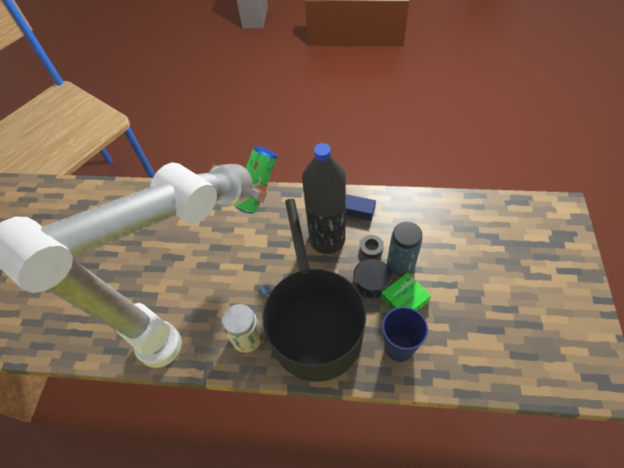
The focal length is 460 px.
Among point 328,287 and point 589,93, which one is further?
point 589,93

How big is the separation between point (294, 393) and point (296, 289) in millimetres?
211

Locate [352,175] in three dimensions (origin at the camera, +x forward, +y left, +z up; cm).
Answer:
(207.4, -18.0, 26.1)

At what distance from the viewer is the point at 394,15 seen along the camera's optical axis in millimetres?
2400

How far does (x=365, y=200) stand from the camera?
3.715 feet

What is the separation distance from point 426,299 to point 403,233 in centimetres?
15.4

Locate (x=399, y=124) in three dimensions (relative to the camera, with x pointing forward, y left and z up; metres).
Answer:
(2.228, -0.423, 0.528)

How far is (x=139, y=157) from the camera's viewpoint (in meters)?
1.822

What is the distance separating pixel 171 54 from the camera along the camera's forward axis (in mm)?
2625

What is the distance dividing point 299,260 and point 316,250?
0.151 metres

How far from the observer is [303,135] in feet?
7.304

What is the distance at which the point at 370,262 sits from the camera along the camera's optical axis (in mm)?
1036

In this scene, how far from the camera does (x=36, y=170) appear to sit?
157.6 cm

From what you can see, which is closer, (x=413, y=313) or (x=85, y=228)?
(x=85, y=228)

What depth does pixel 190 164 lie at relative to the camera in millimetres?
2165

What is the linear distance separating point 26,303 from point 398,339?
84.9cm

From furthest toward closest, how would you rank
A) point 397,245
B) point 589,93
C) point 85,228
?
point 589,93
point 397,245
point 85,228

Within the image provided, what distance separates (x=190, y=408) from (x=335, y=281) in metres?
0.907

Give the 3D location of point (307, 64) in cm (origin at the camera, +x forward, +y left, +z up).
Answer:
(250.9, 2.3, 92.0)

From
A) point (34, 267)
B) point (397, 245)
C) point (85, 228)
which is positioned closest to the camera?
point (34, 267)

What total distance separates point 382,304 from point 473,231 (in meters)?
0.295

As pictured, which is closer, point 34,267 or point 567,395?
point 34,267

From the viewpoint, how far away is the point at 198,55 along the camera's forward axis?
260.4cm
